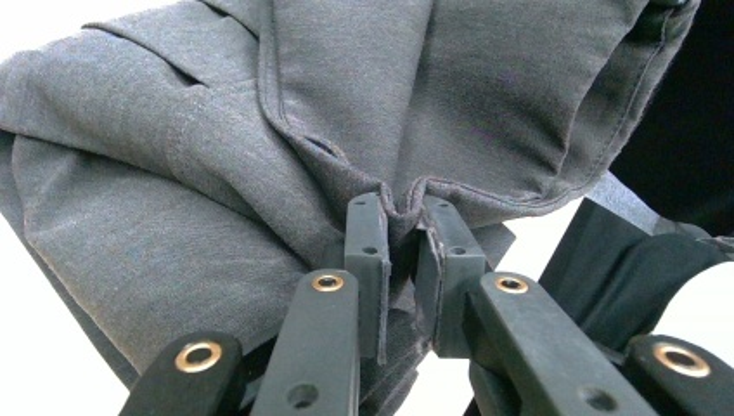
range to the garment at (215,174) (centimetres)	12
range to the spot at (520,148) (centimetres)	17
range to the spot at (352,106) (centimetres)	14
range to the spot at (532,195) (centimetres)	16
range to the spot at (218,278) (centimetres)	11
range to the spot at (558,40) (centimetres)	16
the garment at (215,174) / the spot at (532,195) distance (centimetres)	12
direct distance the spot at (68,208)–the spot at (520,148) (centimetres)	18
